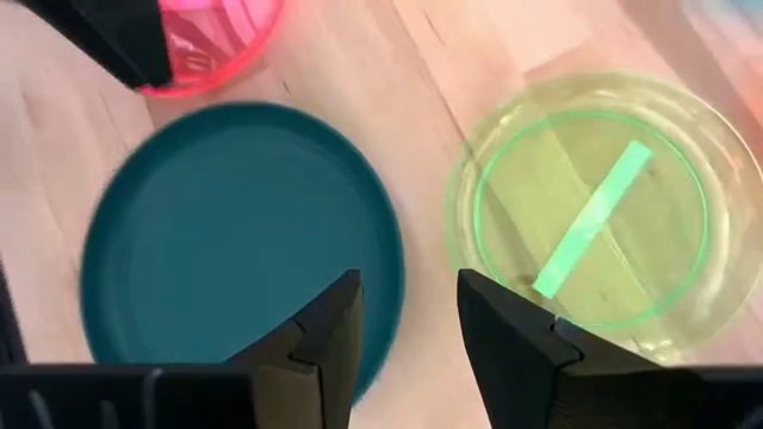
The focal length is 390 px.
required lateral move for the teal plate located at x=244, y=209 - left
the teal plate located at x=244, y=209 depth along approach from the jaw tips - 0.132 meters
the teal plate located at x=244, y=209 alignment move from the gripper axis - left: 0.095 meters, then down: 0.024 meters
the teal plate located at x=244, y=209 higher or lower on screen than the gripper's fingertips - higher
